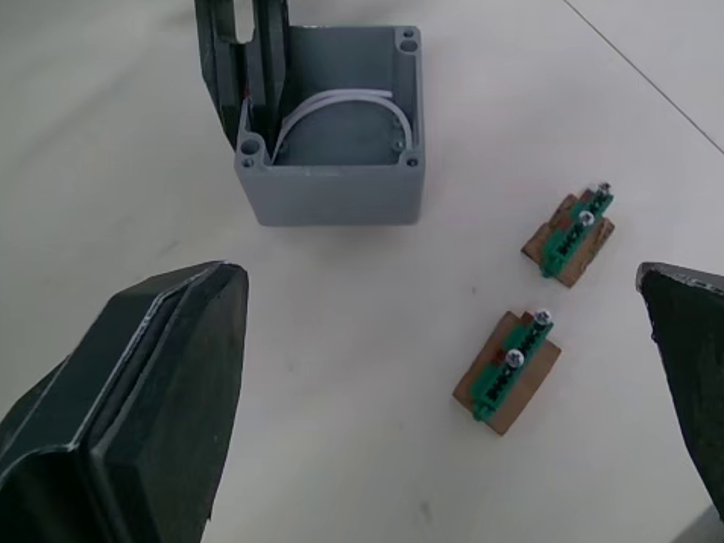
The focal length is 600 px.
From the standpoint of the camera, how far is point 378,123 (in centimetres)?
24.9

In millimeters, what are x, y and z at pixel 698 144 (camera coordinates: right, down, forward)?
(175, -66, 293)

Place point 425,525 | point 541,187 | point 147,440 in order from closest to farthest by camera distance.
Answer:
point 147,440, point 425,525, point 541,187

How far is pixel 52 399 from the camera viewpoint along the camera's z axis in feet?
0.206

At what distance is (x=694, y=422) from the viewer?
0.273 feet

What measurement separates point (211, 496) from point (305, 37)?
202mm

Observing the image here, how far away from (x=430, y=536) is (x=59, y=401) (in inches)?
7.52

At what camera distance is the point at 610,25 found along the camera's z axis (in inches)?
12.84

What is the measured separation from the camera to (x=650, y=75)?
0.311 metres

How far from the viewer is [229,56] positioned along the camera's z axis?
0.217m

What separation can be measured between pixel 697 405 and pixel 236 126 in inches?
7.41

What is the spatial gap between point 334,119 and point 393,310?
0.086 m

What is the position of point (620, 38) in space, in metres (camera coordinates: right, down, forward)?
(0.147, -0.133, 0.322)

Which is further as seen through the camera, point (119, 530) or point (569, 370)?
point (569, 370)

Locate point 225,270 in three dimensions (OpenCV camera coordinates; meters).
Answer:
(-0.021, 0.000, 0.091)

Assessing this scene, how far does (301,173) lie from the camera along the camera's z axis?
206mm

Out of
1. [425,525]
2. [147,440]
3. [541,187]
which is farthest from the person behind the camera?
[541,187]

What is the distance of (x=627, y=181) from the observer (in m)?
0.283

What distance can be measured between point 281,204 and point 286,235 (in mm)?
43

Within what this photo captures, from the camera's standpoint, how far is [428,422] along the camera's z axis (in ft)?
0.784

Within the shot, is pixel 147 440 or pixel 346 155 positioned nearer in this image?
pixel 147 440

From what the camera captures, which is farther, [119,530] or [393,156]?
[393,156]

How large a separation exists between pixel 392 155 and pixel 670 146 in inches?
6.10
